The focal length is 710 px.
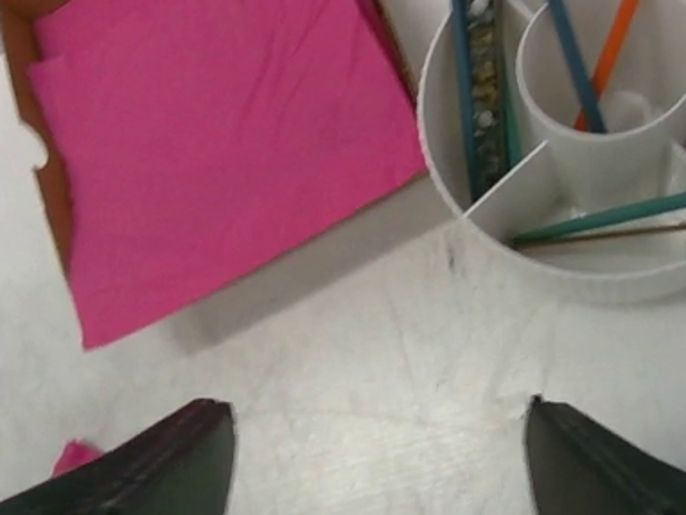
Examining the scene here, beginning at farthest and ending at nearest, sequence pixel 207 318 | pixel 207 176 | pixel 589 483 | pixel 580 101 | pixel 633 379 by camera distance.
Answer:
pixel 207 318
pixel 207 176
pixel 633 379
pixel 580 101
pixel 589 483

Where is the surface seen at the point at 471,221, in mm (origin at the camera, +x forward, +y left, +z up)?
(278, -51, 14)

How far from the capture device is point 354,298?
0.39 metres

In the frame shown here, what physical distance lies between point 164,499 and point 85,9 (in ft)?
1.38

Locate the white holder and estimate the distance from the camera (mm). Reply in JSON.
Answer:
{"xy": [618, 275], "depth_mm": 252}

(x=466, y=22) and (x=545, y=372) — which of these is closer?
(x=466, y=22)

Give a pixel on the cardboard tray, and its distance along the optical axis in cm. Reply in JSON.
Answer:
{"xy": [22, 51], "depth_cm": 45.3}

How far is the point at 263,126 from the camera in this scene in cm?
38.3

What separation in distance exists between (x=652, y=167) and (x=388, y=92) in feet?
0.44

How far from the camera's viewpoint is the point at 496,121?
305 mm

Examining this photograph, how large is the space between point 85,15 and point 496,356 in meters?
0.33

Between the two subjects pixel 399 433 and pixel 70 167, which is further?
pixel 70 167

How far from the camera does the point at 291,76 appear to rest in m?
0.39

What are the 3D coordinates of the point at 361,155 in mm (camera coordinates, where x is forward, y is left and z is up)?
(337, -9, 47)

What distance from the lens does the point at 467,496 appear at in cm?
34.4

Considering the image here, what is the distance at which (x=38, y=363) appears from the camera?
0.46 metres

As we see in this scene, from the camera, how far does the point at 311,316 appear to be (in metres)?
0.40

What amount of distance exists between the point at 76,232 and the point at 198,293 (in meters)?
0.10

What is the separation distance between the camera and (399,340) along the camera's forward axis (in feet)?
1.23
